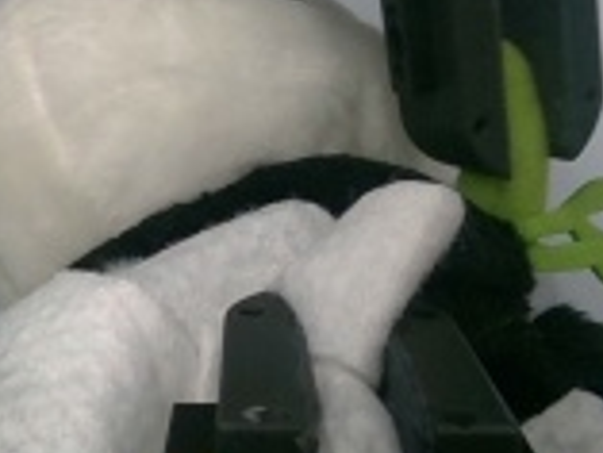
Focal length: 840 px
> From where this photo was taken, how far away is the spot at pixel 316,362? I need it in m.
0.097 metres
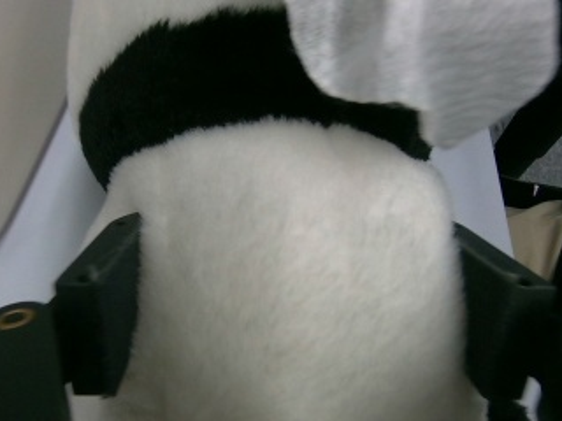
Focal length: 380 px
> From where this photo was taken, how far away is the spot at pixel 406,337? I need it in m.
0.079 metres
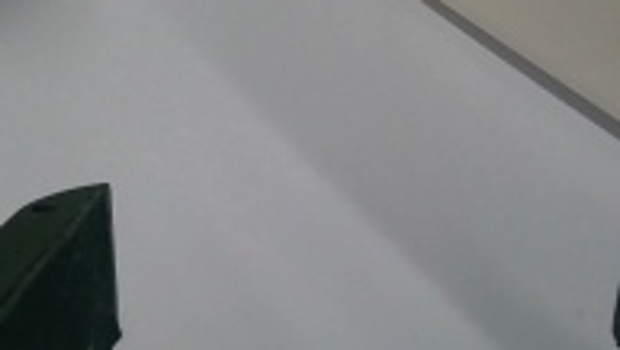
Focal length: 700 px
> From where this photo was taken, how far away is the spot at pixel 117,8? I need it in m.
0.318 metres
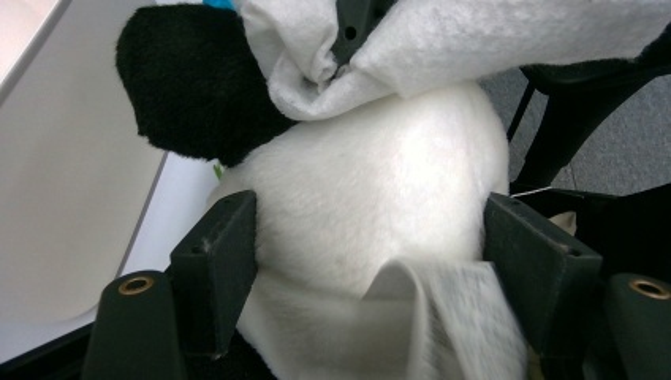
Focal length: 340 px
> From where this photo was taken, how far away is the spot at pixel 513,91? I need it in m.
1.151 metres
